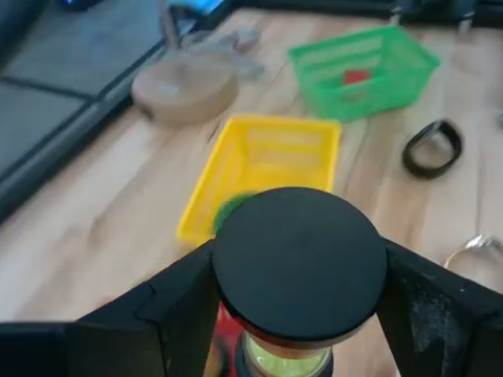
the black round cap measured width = 4.3 centimeters
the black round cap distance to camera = 8.5 centimeters
